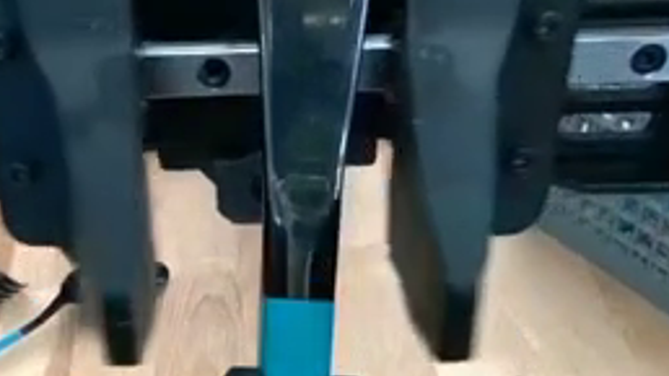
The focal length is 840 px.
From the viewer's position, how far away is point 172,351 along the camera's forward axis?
43.4 centimetres

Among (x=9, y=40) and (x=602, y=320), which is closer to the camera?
(x=9, y=40)

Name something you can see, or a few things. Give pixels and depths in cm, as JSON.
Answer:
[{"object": "light-blue handle", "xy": [289, 369], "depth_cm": 9.9}]

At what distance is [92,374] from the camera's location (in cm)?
42.3

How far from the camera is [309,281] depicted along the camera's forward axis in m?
0.105

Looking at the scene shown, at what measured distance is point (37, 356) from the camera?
43.3cm

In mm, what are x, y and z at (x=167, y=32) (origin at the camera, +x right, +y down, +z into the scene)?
(-33, -30, 162)

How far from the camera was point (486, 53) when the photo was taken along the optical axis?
13.3 centimetres

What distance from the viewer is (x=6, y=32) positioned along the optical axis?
5.27 inches

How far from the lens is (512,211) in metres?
0.160

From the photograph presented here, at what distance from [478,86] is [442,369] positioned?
31.3 cm

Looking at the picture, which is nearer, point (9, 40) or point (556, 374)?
point (9, 40)

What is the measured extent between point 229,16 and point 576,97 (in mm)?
68

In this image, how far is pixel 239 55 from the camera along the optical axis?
0.512 ft

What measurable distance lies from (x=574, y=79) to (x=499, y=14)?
36 millimetres

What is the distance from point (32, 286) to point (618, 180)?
0.382m

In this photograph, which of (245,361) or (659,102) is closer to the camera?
(659,102)

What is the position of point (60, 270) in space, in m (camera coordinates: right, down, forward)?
(-0.164, 0.049, 0.484)
